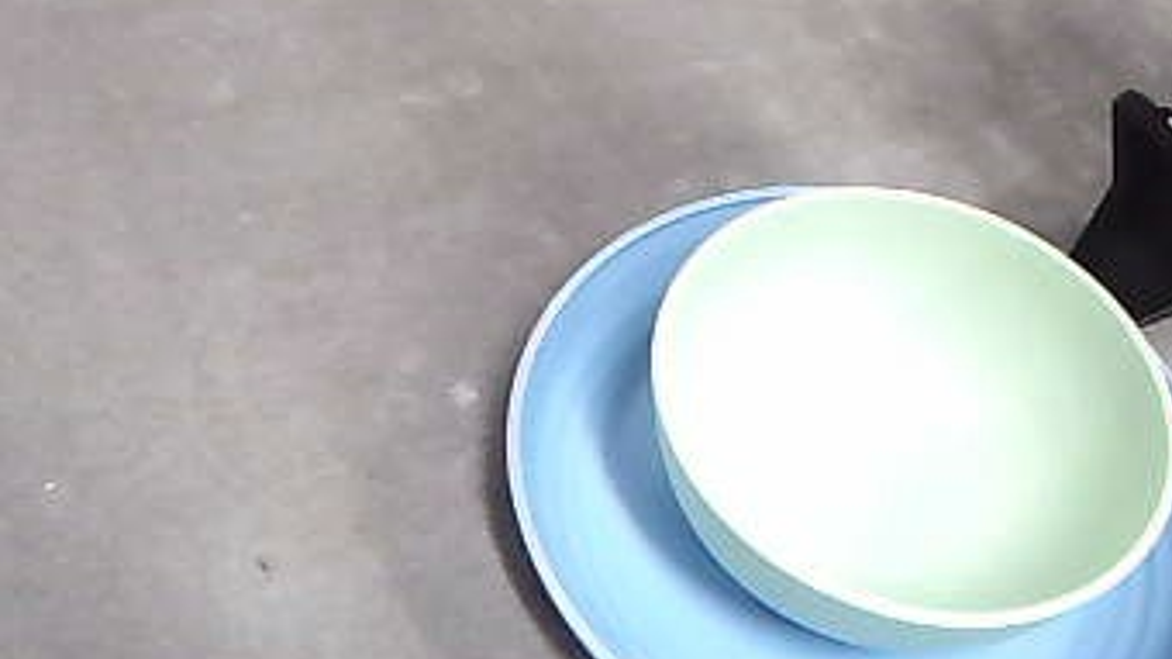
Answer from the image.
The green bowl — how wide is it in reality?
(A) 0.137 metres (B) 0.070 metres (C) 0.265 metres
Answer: A
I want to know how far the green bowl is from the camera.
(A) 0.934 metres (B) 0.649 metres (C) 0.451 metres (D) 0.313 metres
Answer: C
